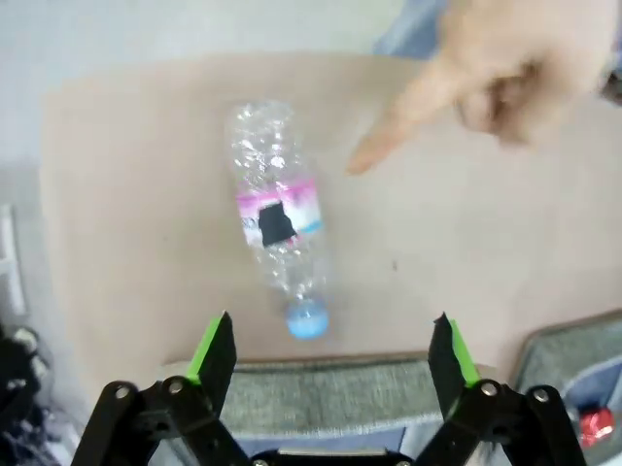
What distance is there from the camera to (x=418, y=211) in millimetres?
281

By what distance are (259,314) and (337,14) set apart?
256mm

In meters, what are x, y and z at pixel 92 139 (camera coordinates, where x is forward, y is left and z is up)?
(0.247, 0.187, 0.082)

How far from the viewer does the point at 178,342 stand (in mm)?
291

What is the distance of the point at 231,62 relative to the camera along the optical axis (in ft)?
0.803

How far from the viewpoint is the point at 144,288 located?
0.278 m

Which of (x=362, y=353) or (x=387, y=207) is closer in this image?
(x=387, y=207)

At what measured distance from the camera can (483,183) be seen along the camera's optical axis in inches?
11.02

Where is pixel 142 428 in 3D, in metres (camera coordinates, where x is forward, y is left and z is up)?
(0.086, 0.052, -0.058)

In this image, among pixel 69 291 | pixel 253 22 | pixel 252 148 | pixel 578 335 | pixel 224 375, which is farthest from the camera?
pixel 578 335

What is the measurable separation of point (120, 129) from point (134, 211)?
0.069 metres

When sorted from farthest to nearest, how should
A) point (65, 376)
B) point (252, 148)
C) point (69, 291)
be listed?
point (65, 376) > point (69, 291) > point (252, 148)

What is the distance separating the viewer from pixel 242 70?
0.809 feet

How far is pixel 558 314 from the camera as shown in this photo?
0.319 metres

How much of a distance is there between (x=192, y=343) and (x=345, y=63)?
0.268m

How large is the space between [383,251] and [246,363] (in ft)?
0.510

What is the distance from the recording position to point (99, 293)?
27.6 cm

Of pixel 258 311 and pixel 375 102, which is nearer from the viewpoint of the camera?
pixel 375 102

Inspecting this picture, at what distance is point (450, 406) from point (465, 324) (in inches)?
9.16

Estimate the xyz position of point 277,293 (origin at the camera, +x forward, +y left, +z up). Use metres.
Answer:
(0.287, 0.031, -0.047)

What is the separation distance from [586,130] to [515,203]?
126 mm

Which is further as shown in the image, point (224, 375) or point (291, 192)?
point (291, 192)

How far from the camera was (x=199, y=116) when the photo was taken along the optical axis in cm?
25.2
